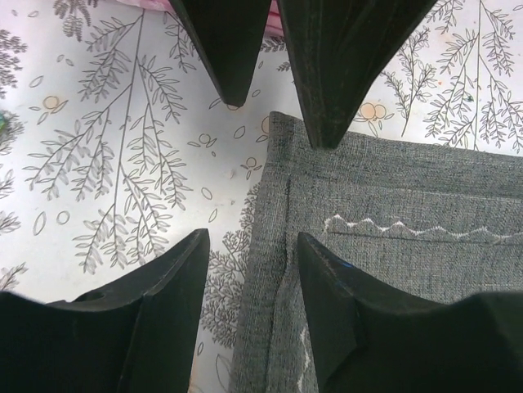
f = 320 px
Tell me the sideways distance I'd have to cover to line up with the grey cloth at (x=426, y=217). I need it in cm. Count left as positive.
-9.7
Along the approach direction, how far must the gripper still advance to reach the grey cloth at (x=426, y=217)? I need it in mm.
25
